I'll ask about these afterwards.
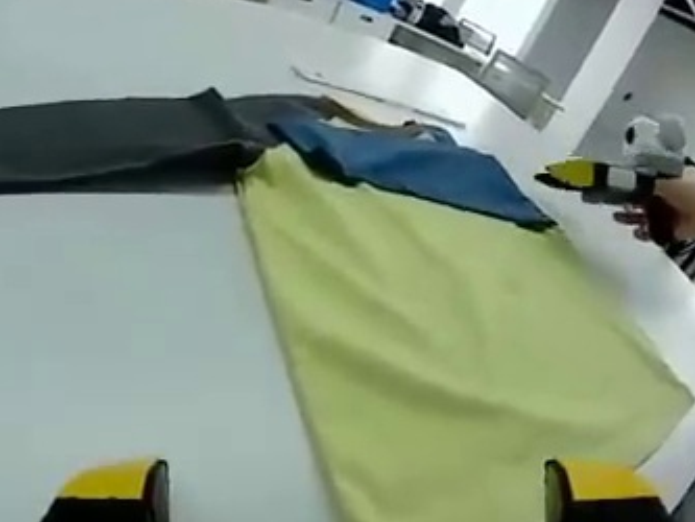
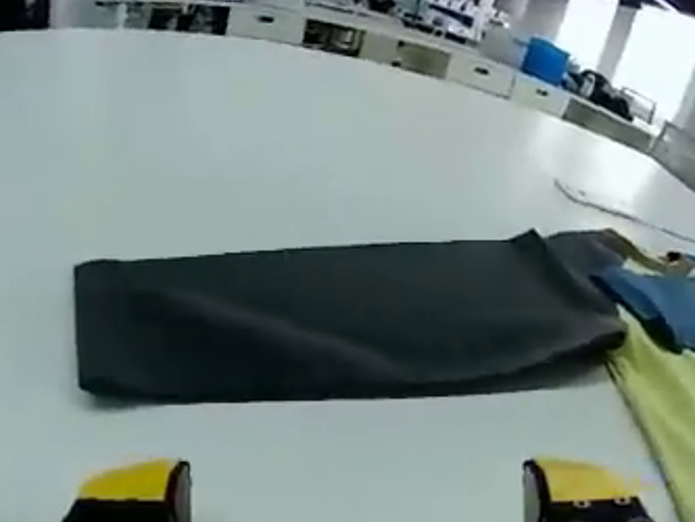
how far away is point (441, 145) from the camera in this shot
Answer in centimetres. 50.5 centimeters or so.
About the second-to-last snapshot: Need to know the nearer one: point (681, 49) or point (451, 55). Point (451, 55), by the look of it.
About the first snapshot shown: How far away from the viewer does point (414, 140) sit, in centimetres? Somewhere near 43.4 centimeters.
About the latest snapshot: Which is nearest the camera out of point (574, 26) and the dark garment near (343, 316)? That's the dark garment near (343, 316).
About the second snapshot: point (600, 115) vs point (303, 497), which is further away Point (600, 115) is further away.
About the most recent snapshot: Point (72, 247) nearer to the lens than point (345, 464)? No
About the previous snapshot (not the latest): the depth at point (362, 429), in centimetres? The camera is 17.2 centimeters from point (362, 429).
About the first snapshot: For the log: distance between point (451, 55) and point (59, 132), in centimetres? Roughly 300.0 centimeters in a straight line.
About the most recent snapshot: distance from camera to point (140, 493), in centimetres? That's 8.1 centimeters.
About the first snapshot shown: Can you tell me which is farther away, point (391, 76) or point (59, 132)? Point (391, 76) sits farther back.
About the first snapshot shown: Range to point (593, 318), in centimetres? That's 33.9 centimeters.
